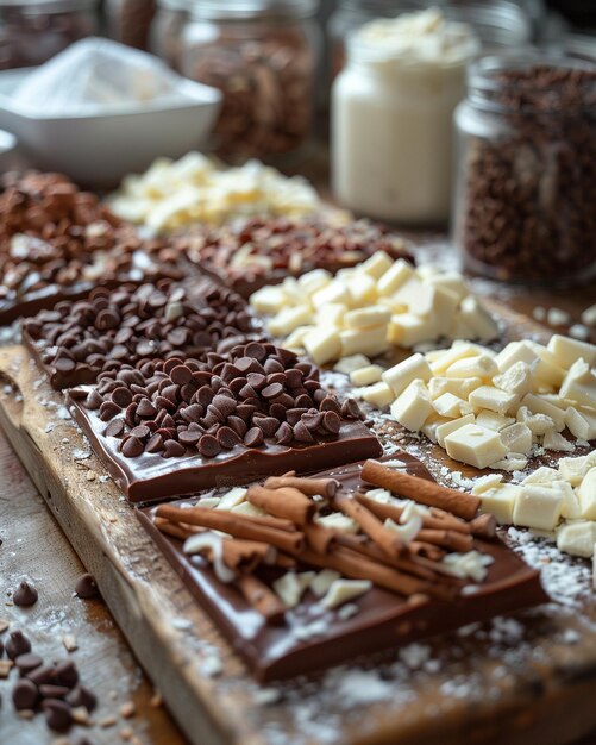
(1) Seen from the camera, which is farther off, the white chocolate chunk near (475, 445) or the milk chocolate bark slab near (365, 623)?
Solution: the white chocolate chunk
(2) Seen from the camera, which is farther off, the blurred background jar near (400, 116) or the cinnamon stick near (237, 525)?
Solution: the blurred background jar
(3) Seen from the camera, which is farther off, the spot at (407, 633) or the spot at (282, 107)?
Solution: the spot at (282, 107)
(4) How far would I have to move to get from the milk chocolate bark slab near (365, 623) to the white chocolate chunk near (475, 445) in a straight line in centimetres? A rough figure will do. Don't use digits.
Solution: eleven centimetres
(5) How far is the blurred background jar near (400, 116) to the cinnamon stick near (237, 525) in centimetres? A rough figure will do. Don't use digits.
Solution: thirty-nine centimetres
